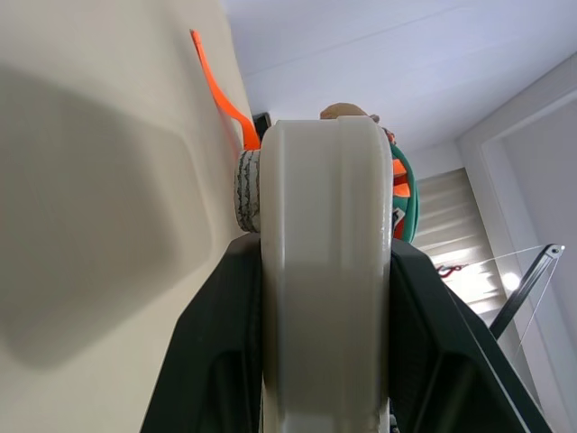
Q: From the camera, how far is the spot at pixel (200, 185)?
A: roughly 24.9 cm
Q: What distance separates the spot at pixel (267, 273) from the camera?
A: roughly 7.0 cm
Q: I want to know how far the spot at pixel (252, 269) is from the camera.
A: roughly 6.9 cm
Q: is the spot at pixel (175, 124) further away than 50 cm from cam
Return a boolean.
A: false
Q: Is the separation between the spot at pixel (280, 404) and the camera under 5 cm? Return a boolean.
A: false
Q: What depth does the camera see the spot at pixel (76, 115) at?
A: roughly 13.2 cm
